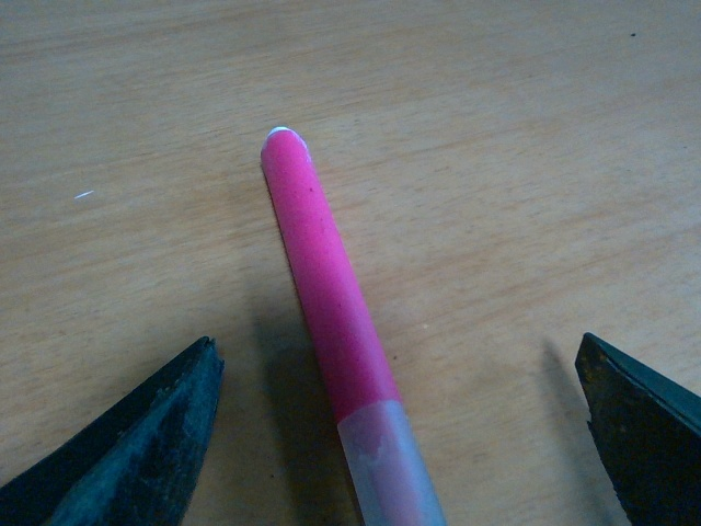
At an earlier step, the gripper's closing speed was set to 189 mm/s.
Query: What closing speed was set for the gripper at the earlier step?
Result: 189 mm/s
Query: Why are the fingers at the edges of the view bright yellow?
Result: The fingers are not bright yellow; they are dark, nearly black with a bluish tint.
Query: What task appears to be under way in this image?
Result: The gripper appears to be positioned to grasp the slender object lying on the surface.
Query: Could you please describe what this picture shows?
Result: The picture shows a slender pink stick-like object with a pale purplish section at its near end, lying on a light wooden surface between two dark gripper fingers.
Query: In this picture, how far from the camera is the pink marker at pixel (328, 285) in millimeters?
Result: ~111 mm.
